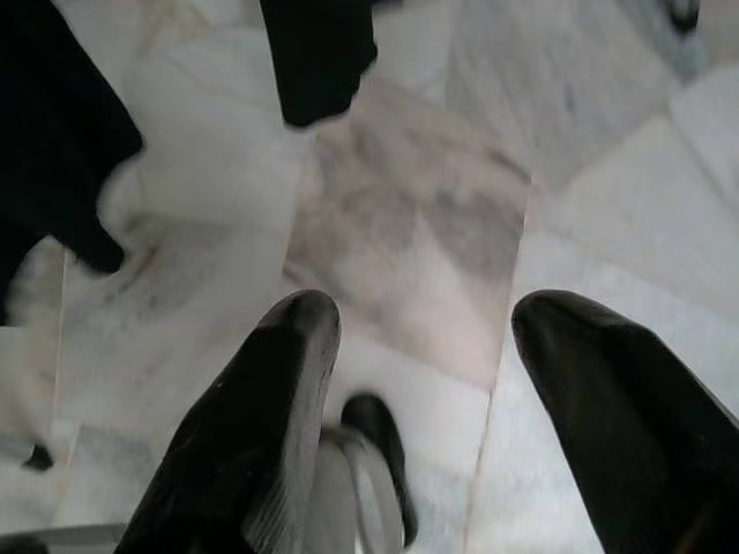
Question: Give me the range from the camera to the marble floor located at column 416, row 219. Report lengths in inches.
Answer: 25.1 inches

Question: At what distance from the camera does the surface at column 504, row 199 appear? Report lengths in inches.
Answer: 24.8 inches

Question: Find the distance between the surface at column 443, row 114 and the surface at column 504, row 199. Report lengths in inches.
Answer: 5.8 inches

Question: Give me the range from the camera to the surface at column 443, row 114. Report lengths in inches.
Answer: 25.7 inches

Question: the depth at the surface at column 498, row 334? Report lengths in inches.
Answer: 23.9 inches

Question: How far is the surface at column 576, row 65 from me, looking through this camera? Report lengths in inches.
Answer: 25.5 inches

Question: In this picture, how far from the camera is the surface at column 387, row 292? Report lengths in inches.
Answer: 24.7 inches

